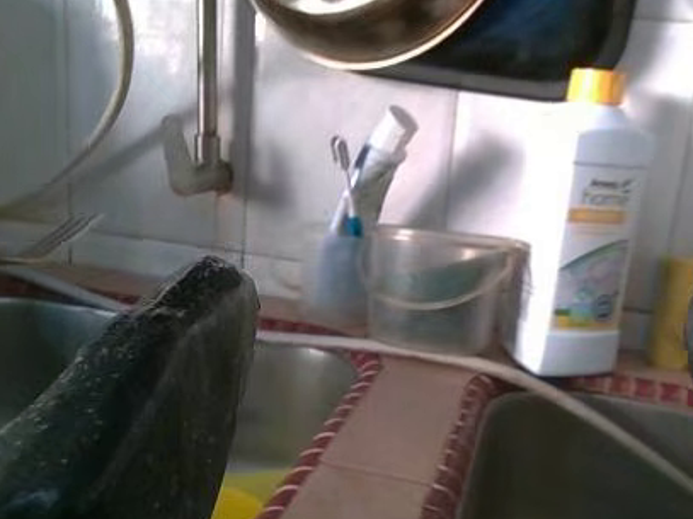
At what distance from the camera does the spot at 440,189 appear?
23.7 inches
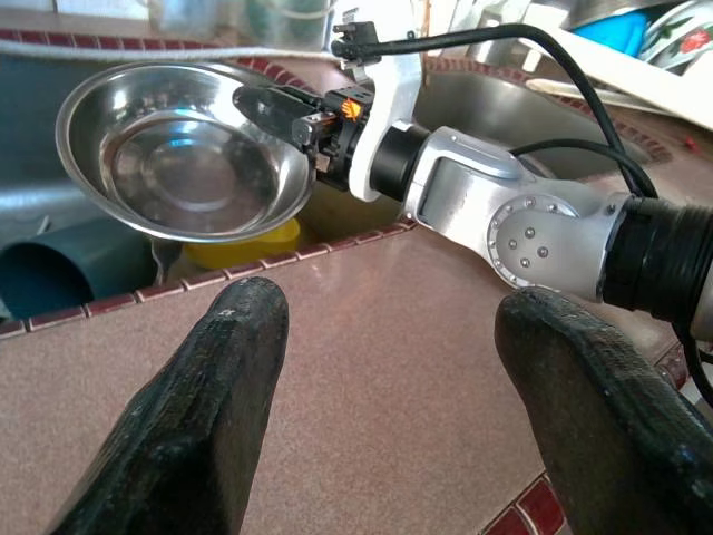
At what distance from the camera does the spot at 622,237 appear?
8.2 inches
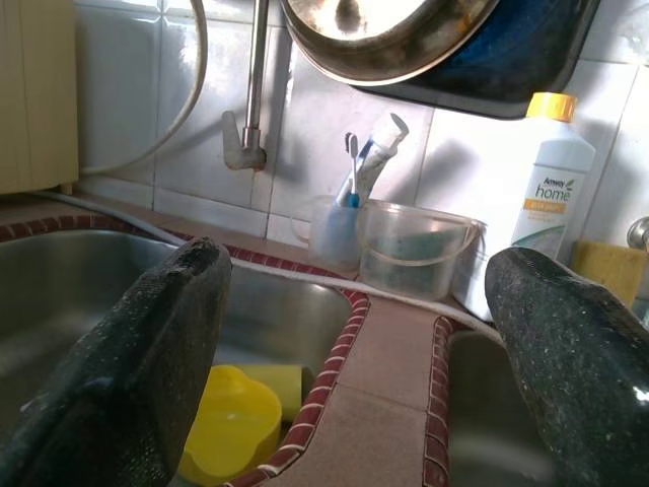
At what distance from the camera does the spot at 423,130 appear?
19.3 inches
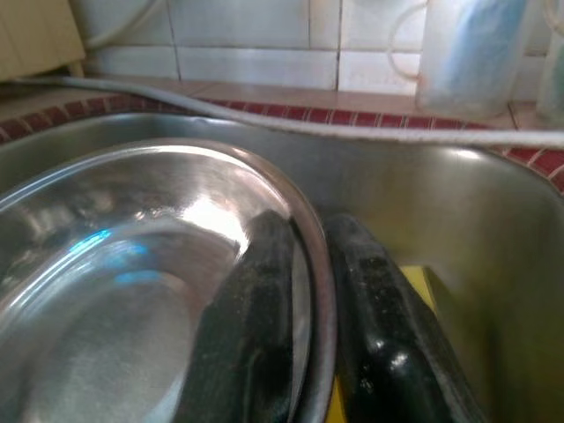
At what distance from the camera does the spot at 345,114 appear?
11.2 inches
